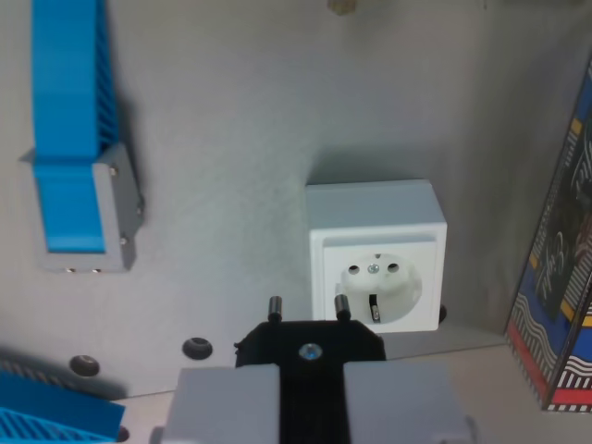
<question>Distance of the socket from the lens, in inches?</question>
<answer>Depth: 9.8 inches.</answer>
<question>narrower than 3 inches, the socket? Answer yes or no.</question>
<answer>yes</answer>
